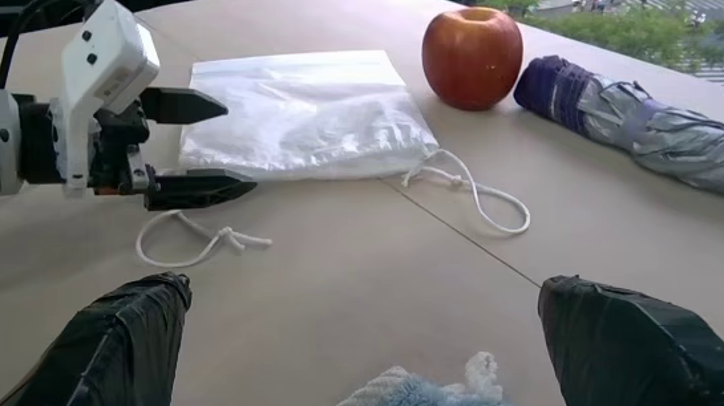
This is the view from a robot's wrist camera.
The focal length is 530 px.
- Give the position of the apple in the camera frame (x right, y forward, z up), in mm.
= (133, 433, 168)
